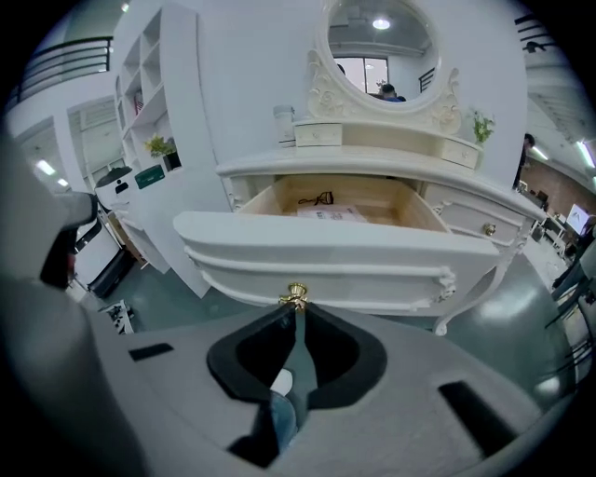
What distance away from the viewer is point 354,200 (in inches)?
14.00

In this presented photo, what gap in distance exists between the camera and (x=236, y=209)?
394 mm

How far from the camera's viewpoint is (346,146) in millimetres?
422

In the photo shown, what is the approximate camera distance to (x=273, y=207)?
1.017ft

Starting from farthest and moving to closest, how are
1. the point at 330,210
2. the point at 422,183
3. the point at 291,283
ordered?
the point at 330,210
the point at 422,183
the point at 291,283

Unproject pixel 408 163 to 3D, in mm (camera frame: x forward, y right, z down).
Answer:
(196, 193, -124)

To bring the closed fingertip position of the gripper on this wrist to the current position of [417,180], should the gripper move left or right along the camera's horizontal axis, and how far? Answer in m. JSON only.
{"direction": "right", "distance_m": 0.255}

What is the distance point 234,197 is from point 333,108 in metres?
0.53

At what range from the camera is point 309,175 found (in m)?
0.35

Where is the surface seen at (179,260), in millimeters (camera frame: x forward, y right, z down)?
(656, -697, 156)

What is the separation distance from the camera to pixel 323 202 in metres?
0.37

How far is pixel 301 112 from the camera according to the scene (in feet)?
1.71

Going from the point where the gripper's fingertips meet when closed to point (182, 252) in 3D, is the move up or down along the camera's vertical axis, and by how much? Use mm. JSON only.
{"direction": "down", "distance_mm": 56}

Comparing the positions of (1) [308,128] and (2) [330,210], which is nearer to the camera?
(2) [330,210]

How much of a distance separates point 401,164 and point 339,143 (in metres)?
0.32

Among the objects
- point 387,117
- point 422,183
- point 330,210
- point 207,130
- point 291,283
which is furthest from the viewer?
point 207,130

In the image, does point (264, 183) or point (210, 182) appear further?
point (210, 182)

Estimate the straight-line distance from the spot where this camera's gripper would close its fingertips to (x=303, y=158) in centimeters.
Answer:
23.1

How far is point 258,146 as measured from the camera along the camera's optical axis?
68.5cm

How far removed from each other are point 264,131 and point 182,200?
23.21 inches

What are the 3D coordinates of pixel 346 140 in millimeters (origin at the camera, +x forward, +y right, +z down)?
(452, 177, -349)

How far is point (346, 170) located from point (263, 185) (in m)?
0.21

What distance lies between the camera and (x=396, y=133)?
0.39 metres

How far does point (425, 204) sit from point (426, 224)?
0.04 m

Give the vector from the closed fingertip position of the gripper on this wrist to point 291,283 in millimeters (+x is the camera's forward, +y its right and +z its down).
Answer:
(9, 0, -10)

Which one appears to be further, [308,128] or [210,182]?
[210,182]

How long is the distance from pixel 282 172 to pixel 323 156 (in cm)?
8.6
